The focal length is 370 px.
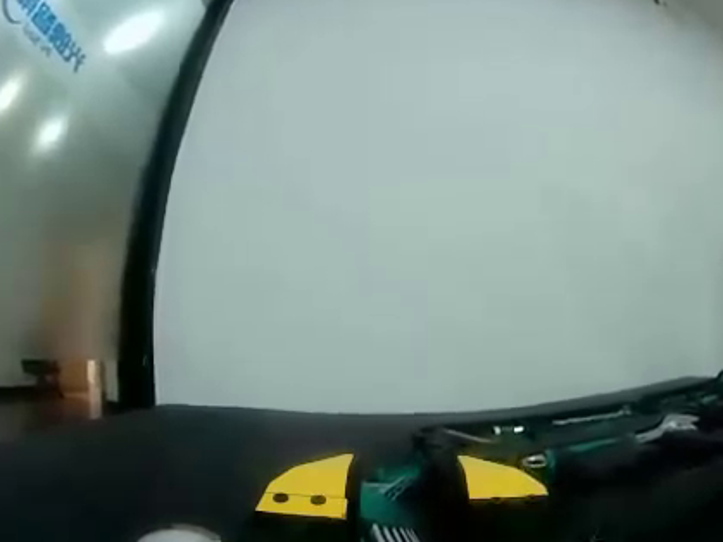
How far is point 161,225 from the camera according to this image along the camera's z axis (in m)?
0.677

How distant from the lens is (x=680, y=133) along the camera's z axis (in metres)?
0.725

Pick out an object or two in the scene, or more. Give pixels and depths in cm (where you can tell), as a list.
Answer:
- black bench (4, 487)
- toolbox (642, 439): 20.2 cm

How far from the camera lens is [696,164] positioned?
0.705m

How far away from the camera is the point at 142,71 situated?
57.3cm

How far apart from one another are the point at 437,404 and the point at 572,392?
27.7cm

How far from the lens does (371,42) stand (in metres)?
0.767

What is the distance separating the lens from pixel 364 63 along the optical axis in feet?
2.469

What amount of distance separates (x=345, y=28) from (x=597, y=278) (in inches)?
32.89

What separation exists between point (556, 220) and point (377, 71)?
511 mm

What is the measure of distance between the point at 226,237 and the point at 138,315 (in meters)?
0.237

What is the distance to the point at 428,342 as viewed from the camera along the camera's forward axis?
63.0 cm

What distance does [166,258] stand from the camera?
26.36 inches

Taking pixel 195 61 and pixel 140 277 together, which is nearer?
pixel 140 277

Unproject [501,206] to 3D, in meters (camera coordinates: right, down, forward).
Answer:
(0.272, -0.131, 0.678)

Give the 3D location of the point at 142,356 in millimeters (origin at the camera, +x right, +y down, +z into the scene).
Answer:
(-436, 156, 614)

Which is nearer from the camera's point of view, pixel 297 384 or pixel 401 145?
pixel 297 384

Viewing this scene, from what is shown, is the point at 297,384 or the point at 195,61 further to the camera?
the point at 195,61
